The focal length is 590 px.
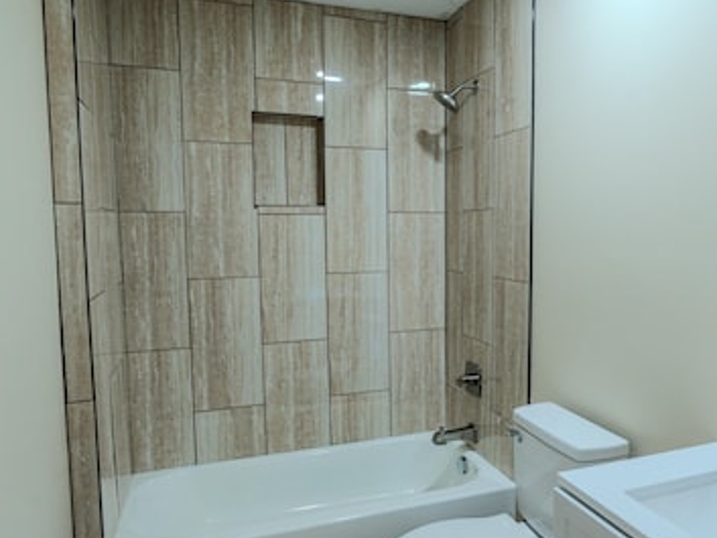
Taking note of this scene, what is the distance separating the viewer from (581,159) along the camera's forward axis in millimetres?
2021

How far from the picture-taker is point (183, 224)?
2.85 m

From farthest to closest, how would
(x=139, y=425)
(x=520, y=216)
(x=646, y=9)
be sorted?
(x=139, y=425)
(x=520, y=216)
(x=646, y=9)

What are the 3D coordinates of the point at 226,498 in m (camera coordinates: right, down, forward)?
(-0.62, 1.11, 2.91)

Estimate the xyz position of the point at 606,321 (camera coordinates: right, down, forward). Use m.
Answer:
(0.85, 0.18, 1.90)

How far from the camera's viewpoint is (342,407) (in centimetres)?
312

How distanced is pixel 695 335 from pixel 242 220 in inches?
81.9

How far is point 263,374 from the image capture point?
3.00 meters

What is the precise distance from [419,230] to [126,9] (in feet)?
5.50

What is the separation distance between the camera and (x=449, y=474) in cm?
296

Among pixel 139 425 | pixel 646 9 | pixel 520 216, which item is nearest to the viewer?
pixel 646 9

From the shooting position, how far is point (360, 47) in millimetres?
3020

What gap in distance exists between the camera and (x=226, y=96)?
9.42ft

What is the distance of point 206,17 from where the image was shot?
2834 millimetres

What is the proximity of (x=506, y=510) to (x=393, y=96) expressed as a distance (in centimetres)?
209

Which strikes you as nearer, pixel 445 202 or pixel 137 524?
pixel 137 524

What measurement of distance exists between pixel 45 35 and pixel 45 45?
3 cm

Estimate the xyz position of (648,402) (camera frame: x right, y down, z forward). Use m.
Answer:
(0.91, 0.42, 1.71)

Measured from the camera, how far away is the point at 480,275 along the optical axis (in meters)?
2.78

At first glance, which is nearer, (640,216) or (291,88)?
(640,216)

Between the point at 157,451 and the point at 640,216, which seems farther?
the point at 157,451

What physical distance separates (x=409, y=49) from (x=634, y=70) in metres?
1.53

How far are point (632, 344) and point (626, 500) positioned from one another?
0.67m
